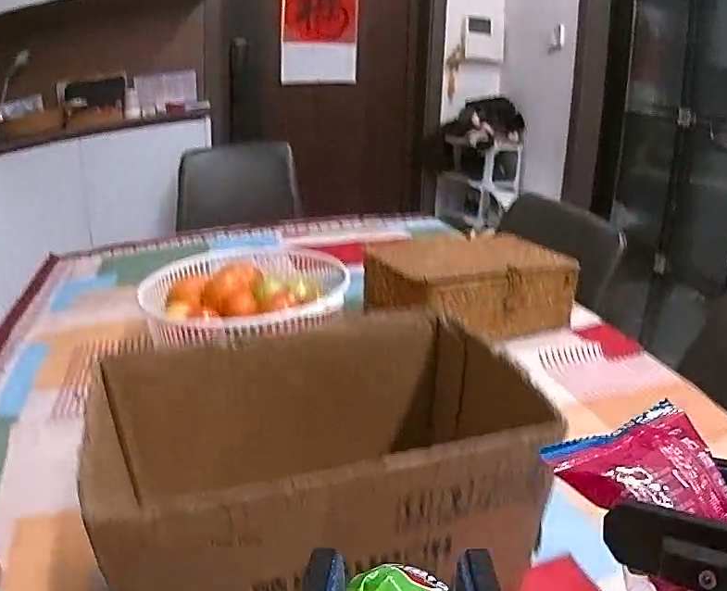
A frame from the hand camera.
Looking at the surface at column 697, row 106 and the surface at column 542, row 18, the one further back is the surface at column 542, row 18.
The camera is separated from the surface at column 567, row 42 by 1.95 meters.
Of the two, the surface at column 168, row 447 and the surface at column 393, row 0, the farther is the surface at column 393, row 0.
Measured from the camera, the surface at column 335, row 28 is 2.37 meters away.
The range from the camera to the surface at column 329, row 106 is 2.50 meters.
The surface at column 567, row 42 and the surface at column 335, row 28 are 1.00 meters apart.
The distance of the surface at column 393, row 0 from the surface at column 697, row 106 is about 1.46 meters.
